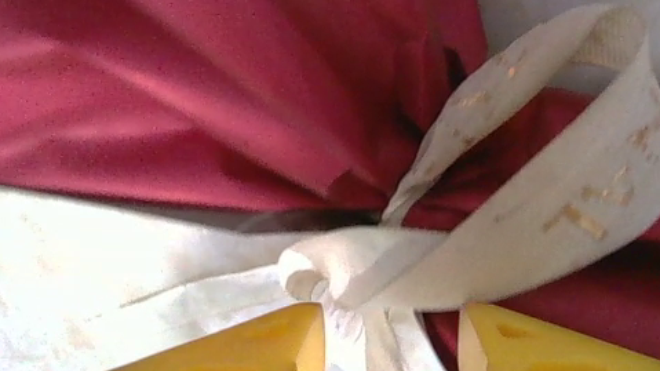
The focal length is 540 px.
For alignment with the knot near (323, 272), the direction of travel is left.
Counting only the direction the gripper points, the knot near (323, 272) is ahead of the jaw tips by 2.5 cm.
